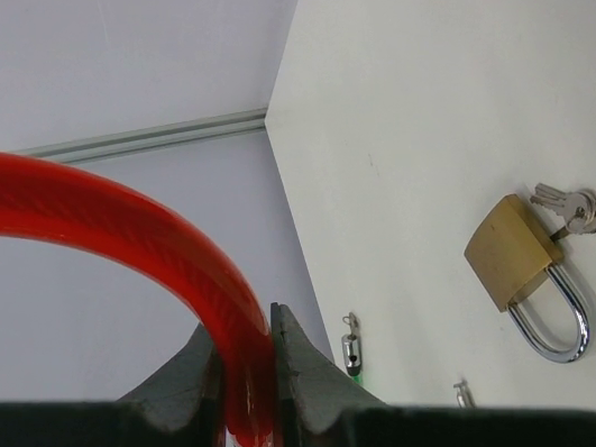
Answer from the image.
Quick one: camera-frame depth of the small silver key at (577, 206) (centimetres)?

Looks like 26.0 cm.

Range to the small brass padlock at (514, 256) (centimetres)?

The depth is 30.1 cm.

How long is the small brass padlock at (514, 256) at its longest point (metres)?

Estimated 0.097 m.

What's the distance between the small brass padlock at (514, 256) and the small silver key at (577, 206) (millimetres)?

The distance is about 50 mm.

